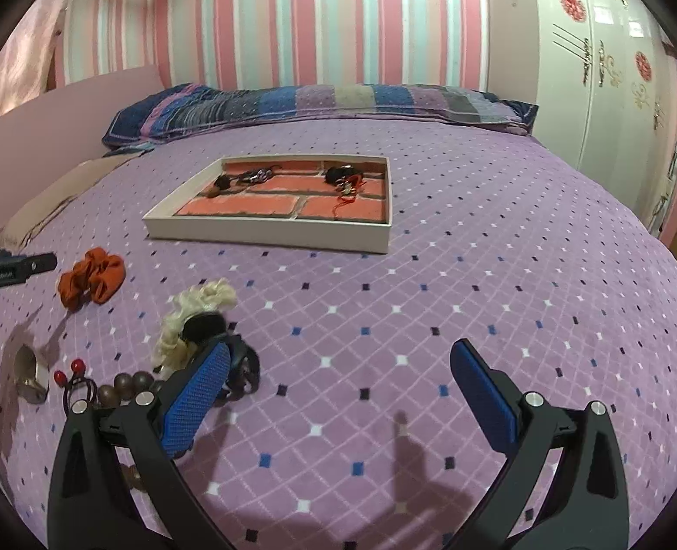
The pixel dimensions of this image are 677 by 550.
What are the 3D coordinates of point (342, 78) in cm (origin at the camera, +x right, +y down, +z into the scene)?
(2.6, -122.6, 135.9)

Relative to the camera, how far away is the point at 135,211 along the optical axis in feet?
1.325

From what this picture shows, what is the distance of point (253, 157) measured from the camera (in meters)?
0.468

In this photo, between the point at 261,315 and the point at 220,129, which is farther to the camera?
the point at 220,129

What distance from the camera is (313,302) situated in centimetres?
22.7

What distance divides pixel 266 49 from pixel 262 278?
1771mm

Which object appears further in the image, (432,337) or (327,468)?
(432,337)

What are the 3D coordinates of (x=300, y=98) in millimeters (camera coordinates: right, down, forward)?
(-158, -735, 941)

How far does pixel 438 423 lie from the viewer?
141 millimetres

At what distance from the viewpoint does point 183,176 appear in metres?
0.535

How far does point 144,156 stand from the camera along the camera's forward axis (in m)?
0.809

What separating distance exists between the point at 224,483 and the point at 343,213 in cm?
32.0

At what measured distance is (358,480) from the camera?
0.118m

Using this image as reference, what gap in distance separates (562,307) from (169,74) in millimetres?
2327

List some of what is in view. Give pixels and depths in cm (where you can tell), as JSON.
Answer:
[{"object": "metal ring", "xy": [31, 373]}, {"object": "red-bead hair tie", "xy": [78, 366]}, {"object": "shallow white tray", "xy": [268, 235], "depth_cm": 28.6}, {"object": "orange scrunchie", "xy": [92, 281]}, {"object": "cream scrunchie", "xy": [172, 332], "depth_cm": 14.2}, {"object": "white wardrobe", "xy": [599, 76]}]

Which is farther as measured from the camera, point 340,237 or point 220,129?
point 220,129

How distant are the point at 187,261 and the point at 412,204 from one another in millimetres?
307

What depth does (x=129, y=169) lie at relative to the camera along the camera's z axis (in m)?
0.685
